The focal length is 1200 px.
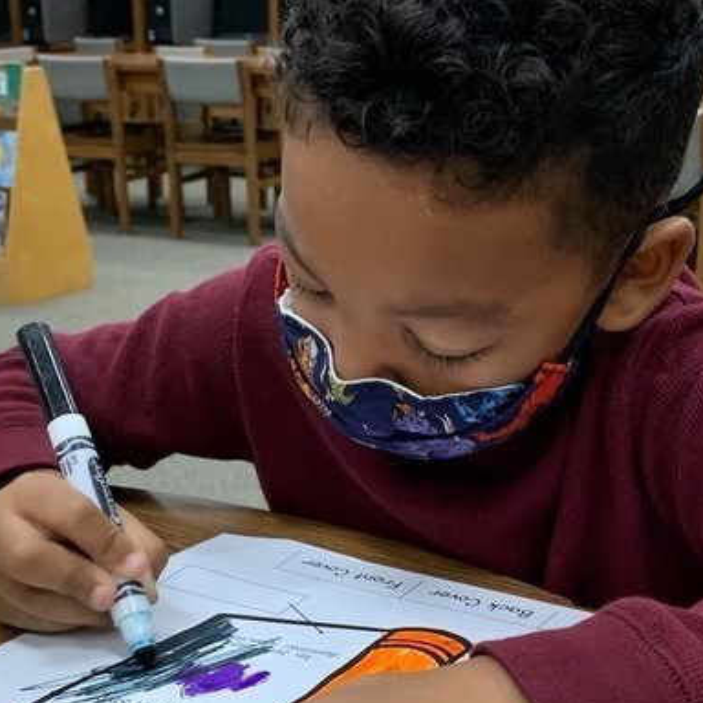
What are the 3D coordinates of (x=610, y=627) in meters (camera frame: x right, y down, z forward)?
(0.11, 0.12, 0.52)

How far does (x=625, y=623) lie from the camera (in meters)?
0.52

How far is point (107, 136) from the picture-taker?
216 inches

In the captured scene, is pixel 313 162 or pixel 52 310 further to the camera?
pixel 52 310

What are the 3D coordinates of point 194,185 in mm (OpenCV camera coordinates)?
(-844, -897, 6659)

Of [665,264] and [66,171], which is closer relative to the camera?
[665,264]

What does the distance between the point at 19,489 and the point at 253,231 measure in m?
4.16

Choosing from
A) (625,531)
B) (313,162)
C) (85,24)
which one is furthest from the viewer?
(85,24)

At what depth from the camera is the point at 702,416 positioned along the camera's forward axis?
0.70 meters

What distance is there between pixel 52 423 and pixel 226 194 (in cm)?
474

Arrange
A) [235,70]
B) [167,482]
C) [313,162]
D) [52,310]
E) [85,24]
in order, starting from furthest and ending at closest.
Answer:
[85,24], [235,70], [52,310], [167,482], [313,162]

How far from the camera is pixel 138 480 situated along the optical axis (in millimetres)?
2447

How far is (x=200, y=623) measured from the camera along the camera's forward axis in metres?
0.67

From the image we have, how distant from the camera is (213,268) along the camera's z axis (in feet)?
14.2

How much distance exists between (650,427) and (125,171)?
4693mm

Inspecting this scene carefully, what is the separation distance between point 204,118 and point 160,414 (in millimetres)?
4560

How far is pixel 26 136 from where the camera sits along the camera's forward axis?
3.80 metres

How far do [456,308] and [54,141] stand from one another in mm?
3503

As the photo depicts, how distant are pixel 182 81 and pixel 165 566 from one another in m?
4.22

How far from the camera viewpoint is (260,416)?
36.7 inches

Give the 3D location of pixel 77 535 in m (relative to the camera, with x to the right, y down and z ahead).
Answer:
(-0.15, 0.10, 0.68)

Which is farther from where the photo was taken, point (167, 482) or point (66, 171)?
point (66, 171)

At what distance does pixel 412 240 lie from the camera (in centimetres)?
59
